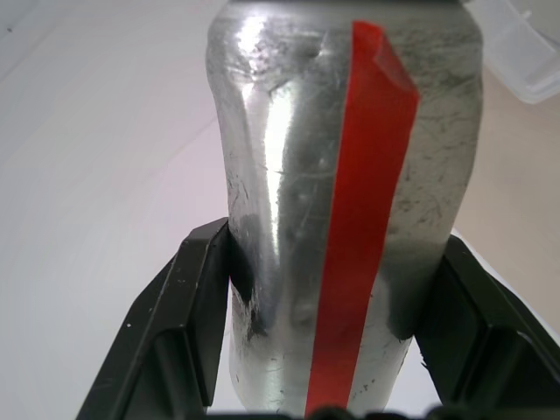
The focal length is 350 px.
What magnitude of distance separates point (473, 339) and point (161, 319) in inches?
2.28

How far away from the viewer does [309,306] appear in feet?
0.229

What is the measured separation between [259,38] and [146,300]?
53 millimetres

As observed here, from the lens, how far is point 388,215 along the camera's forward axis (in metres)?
0.061

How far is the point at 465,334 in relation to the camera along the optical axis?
2.57 inches

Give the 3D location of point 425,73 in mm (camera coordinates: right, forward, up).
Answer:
(24, 57, 23)

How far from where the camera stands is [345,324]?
0.072m

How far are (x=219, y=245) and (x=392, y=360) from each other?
2.01 inches

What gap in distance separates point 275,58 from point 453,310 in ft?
0.195

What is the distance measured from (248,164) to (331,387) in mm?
58

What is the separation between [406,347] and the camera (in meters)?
0.088

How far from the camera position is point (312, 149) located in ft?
0.189

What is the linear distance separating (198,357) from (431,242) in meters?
0.050

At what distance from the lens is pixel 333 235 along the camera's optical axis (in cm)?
6.2

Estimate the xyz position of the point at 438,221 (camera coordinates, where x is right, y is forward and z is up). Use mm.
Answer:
(29, 65, -2)

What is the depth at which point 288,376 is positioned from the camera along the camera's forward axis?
0.268 ft

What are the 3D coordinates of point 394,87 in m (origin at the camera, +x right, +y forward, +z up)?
(0.018, 0.056, 0.021)

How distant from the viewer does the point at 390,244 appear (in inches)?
2.50
